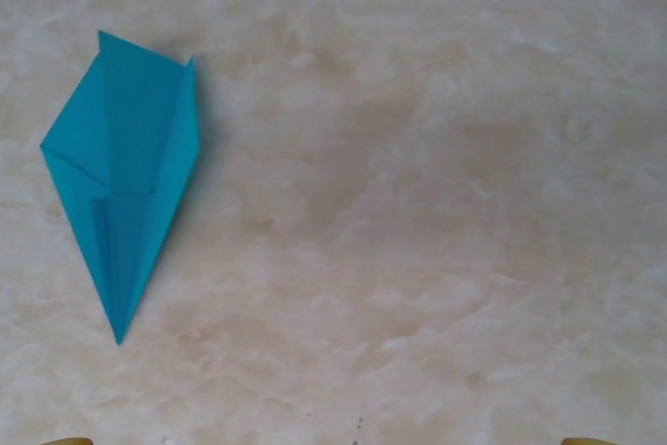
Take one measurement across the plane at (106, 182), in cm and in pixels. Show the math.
Physical span ≈ 9.4 cm
Opposite edges: (43, 157), (176, 210)
Span in the image = √((176 - 43)² + (210 - 157)²) = 143 px
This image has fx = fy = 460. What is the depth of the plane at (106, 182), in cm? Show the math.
Depth = focal length · physical span / span in the image = 460 · 9.4 / 143 = 30.2 cm
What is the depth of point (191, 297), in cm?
30.8
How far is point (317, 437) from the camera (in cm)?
28.2
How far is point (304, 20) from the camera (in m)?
0.35
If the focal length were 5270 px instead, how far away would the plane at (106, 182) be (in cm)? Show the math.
Depth = focal length · physical span / span in the image = 5270 · 9.4 / 143 = 346.4 cm
